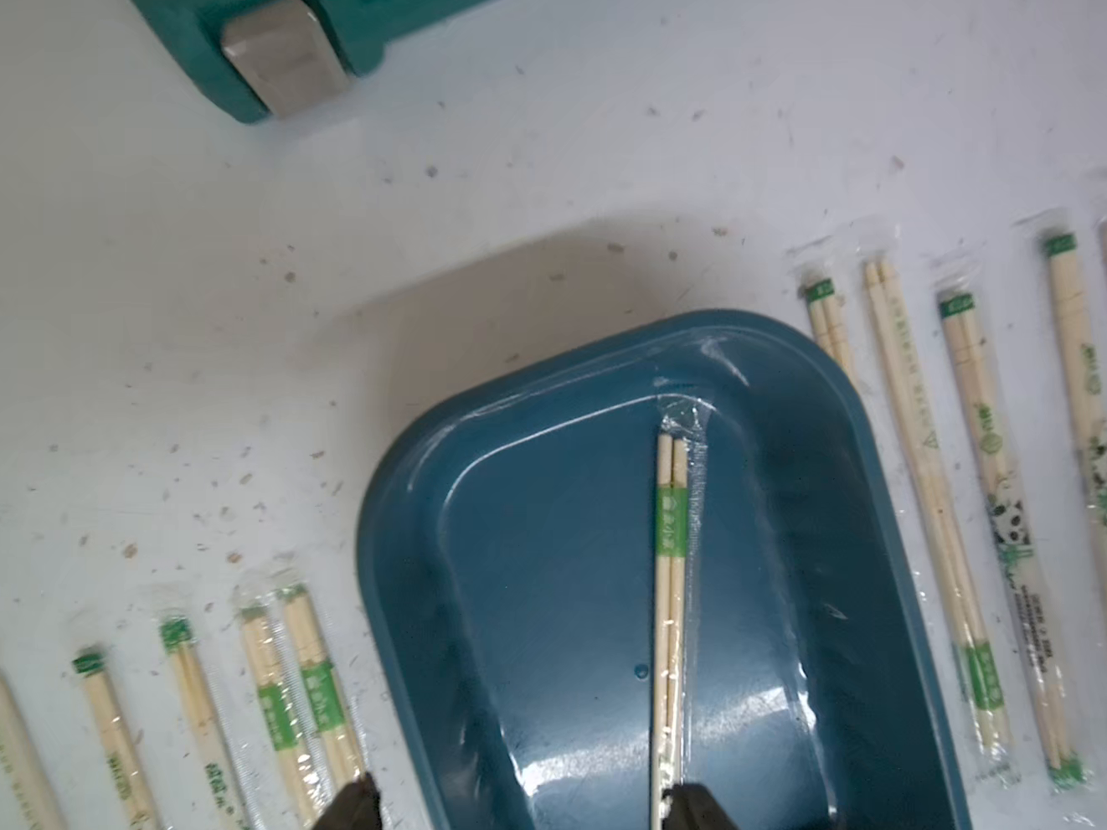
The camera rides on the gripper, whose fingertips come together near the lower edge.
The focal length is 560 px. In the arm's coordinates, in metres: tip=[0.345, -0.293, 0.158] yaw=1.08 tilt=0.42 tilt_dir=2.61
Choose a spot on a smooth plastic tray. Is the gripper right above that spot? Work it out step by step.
Smooth plastic tray: pixel (507, 519)
Going straight down, the gripper lands at: (519, 605)
Gap right in the picture: about -0.004 m
Gap up in the picture: about 0.034 m
Picture right, in the arm's axes = (cos(yaw), sin(yaw)) = (cos(1.08), sin(1.08)) = (0.471, 0.882)
Picture up, in the arm's axes = (-sin(yaw), cos(yaw)) = (-0.882, 0.471)
Move = gap right * picture right + gap up * picture up = -0.004 * (0.471, 0.882) + 0.034 * (-0.882, 0.471) = (-0.032, 0.012) m
Target = tip + move = (0.345, -0.293) + (-0.032, 0.012) = (0.313, -0.281) m
Length of the move = sqrt((-0.032)^2 + 0.012^2) = 0.034 m
Lined up (within 0.02 m)? 0.034 >= 0.02, so no
